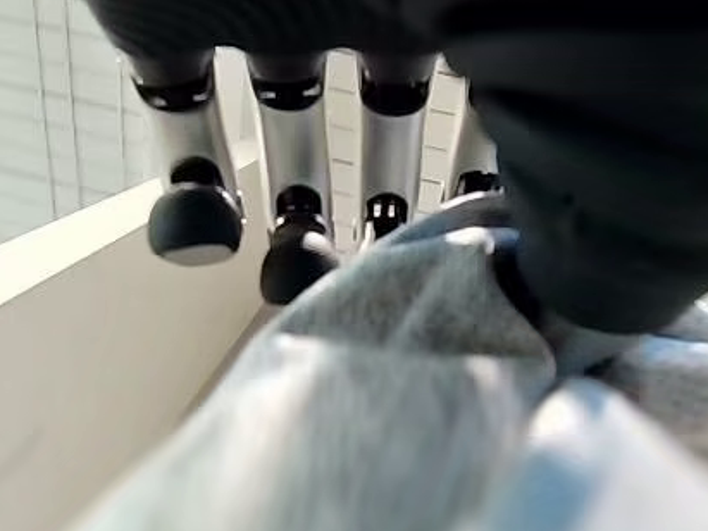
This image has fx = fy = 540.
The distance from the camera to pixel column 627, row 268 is 3 inches.
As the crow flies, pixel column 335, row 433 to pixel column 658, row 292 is 2 inches.
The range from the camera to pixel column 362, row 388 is 4 inches.
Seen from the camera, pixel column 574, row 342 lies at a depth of 3 inches.
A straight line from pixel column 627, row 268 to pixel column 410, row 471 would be 2 inches long.
